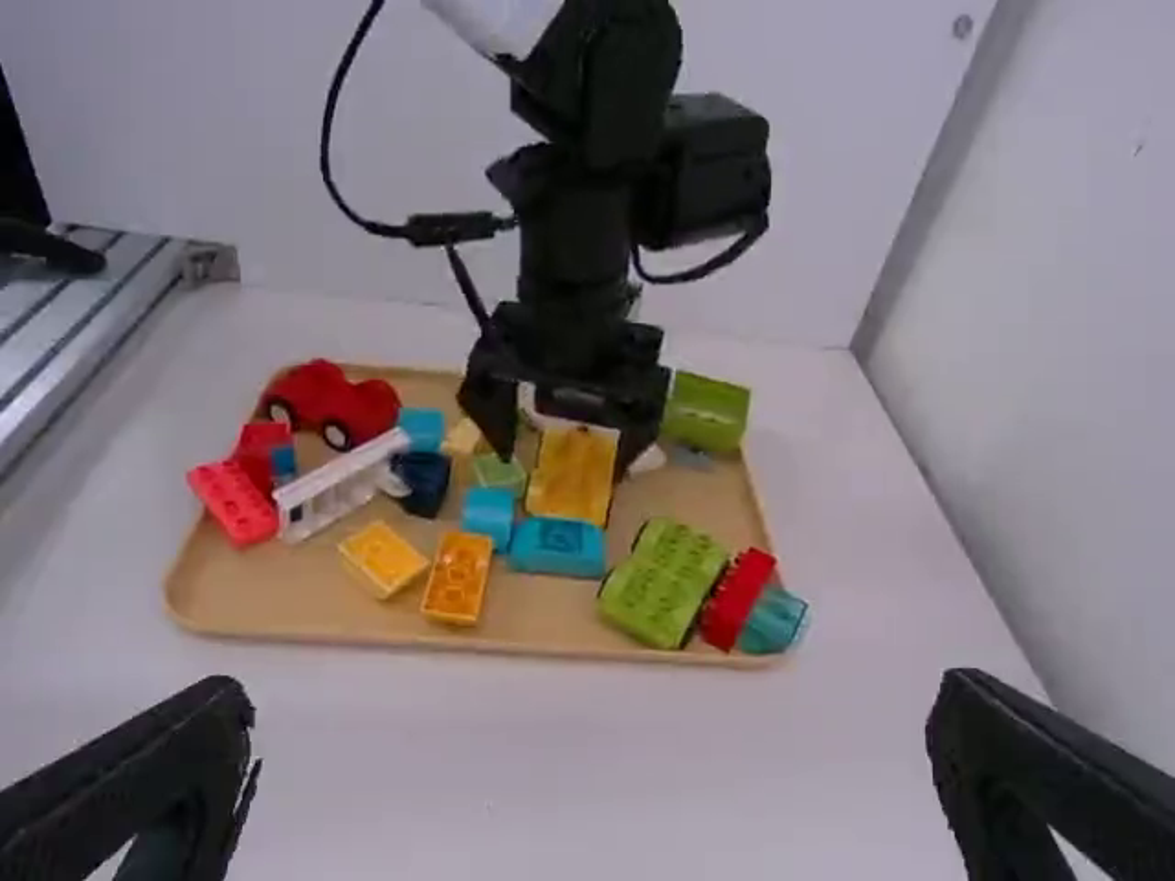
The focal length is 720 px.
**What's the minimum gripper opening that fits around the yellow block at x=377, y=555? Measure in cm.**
Roughly 3.5 centimetres

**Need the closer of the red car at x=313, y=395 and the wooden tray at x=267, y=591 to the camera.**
The wooden tray

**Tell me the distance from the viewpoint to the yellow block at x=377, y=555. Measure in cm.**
Roughly 43.5 centimetres

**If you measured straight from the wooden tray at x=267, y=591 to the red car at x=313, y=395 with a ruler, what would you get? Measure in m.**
Roughly 0.162 metres

